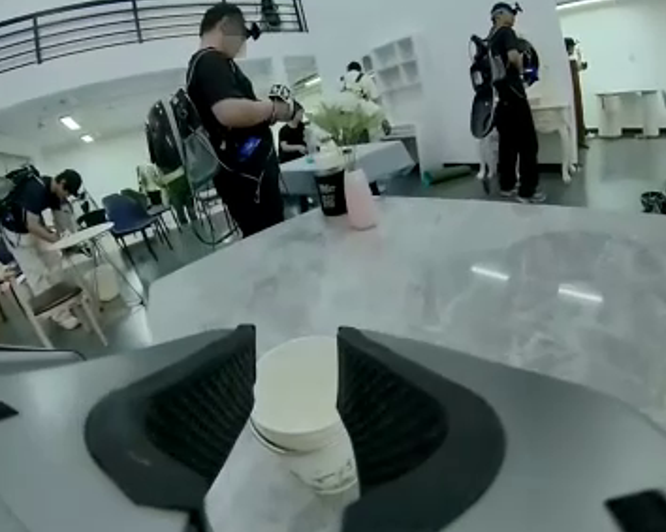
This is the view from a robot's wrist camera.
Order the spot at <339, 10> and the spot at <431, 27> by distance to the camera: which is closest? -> The spot at <431, 27> is closer to the camera.
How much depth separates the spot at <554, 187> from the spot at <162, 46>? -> The spot at <162, 46> is farther by 1.7 feet.
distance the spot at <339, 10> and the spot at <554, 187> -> That's roughly 13.0 feet.
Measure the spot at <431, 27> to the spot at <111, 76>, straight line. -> Somewhere around 14.5 feet.
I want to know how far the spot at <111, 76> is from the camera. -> Approximately 8.5 feet.
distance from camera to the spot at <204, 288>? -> The depth is 1.7 feet.
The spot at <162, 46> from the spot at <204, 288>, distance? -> About 14.9 feet, straight-line.
